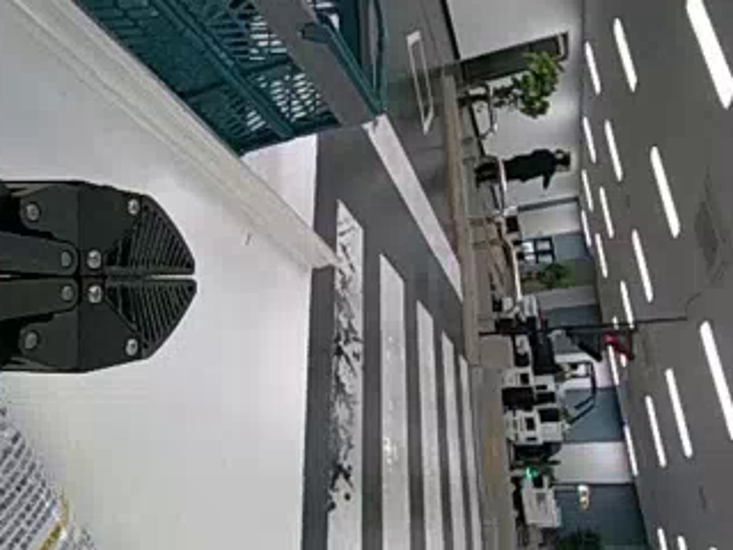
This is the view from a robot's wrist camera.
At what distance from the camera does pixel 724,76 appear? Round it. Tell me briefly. The z-distance from the camera to pixel 724,76 is 4.3 meters.
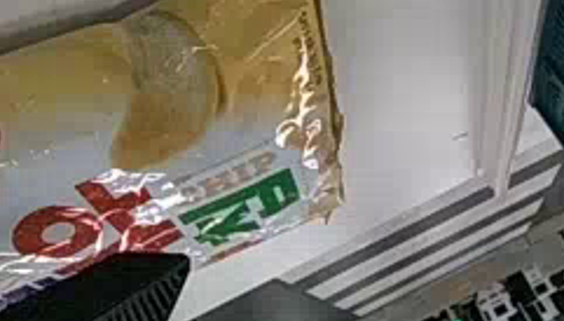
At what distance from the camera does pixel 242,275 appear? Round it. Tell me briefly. The z-distance from the camera to pixel 242,275 is 0.6 meters.
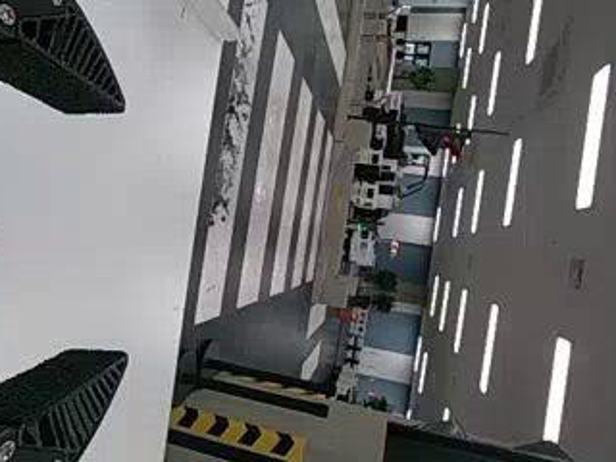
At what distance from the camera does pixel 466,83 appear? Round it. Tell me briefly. The z-distance from the camera to pixel 466,83 is 11.9 meters.
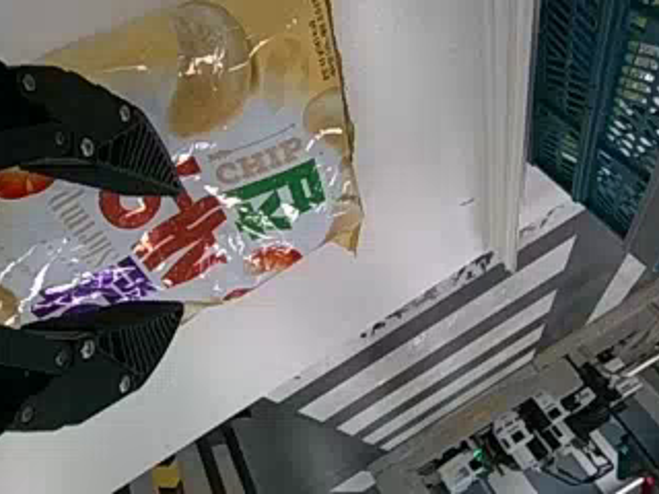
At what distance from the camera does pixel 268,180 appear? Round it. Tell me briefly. The z-distance from the camera to pixel 268,180 is 0.2 meters.
